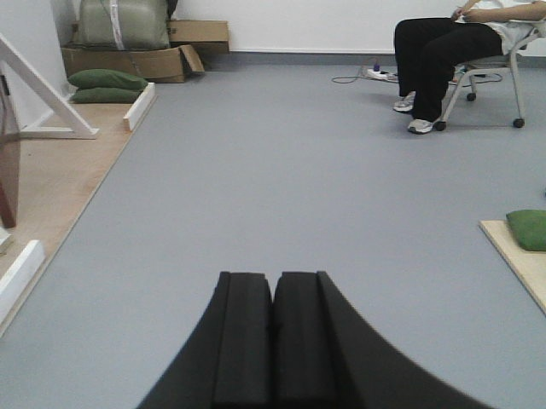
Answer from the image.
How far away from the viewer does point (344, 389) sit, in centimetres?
9.4 centimetres
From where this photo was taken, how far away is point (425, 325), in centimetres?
126.0 centimetres
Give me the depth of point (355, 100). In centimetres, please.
297.2 centimetres
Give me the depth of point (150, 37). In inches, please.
119.3 inches
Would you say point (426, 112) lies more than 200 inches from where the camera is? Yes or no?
no
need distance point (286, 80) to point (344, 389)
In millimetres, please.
3387 millimetres
